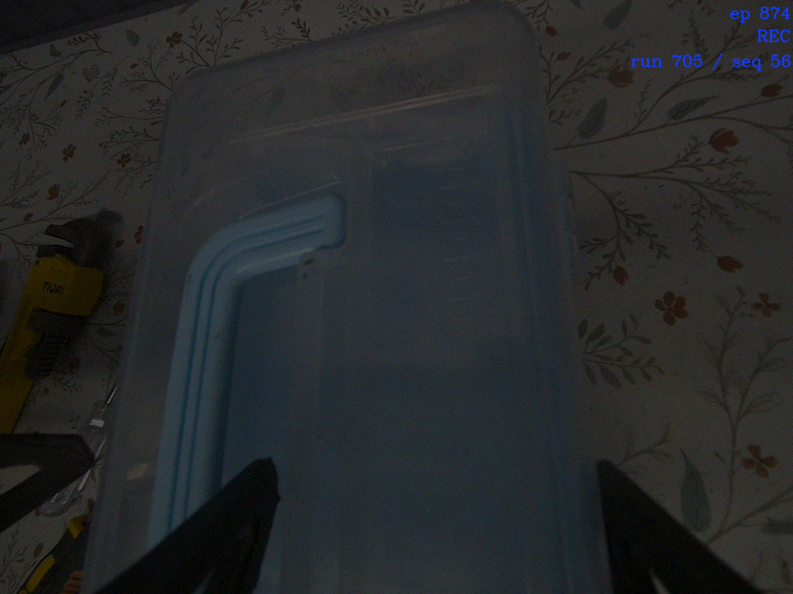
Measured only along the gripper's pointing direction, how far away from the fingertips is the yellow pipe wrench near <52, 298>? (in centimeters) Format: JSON {"result_cm": 17.0}
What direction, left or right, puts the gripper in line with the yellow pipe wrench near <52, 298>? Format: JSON {"result": "left"}
